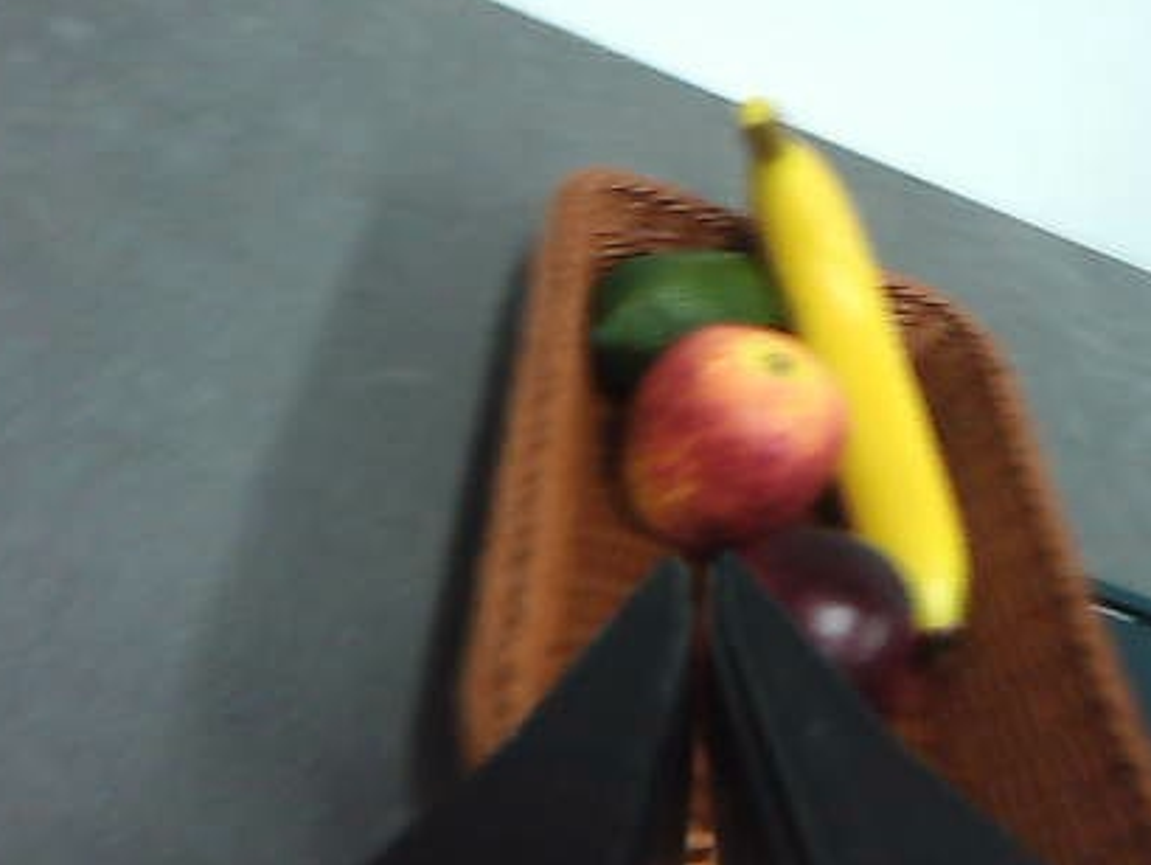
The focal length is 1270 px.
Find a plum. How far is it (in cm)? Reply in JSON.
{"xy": [846, 602], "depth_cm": 34.0}
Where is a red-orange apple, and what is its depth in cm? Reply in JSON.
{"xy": [734, 428], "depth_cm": 38.5}
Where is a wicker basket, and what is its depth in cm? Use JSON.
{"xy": [517, 543], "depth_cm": 31.3}
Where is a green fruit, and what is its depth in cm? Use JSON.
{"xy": [680, 301], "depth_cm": 44.4}
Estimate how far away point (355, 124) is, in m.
0.56
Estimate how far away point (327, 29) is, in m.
0.62
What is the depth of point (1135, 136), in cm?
80.2
